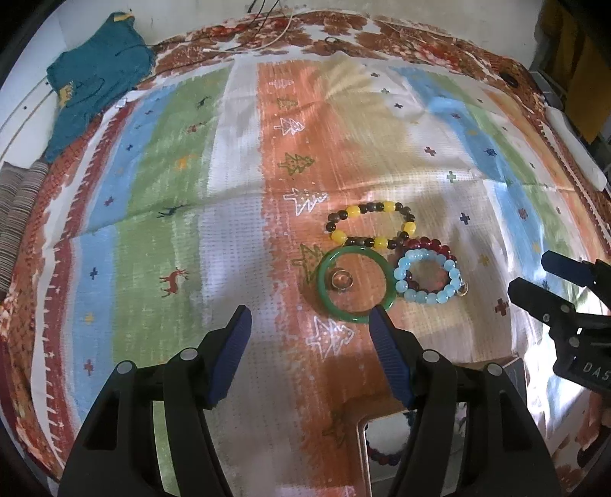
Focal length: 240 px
Query: Less than 7 cm from the camera: is that where the spot at column 257, row 359 is? Reply YES or NO.
Result: NO
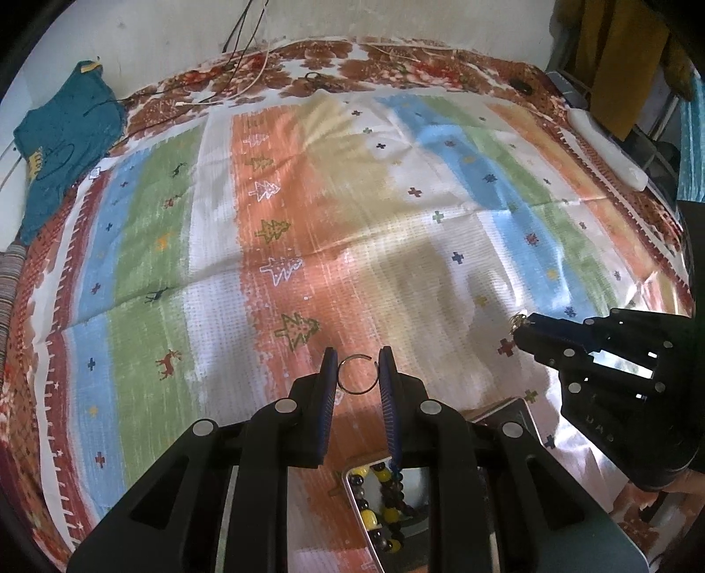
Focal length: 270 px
Query: Less than 70 cm from the camera: is that where the spot at column 397, row 121 is? Reply YES or NO.
Result: YES
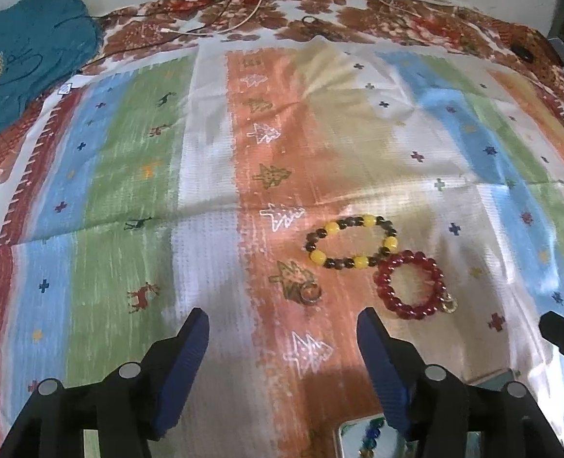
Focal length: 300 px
Query: Less than 23 cm from the camera: is that where the spot at column 484, row 180 is? Reply YES or NO.
Result: NO
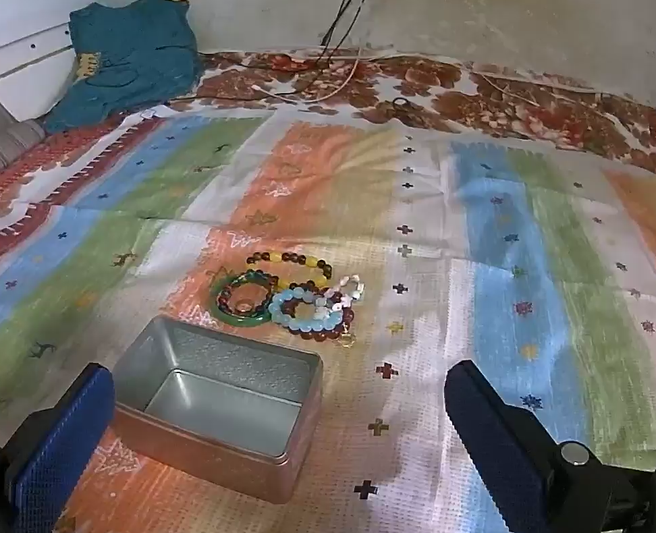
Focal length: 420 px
Query: Less than 80 cm from the camera: is that where the spot at column 62, row 254 is? Reply YES or NO.
Result: YES
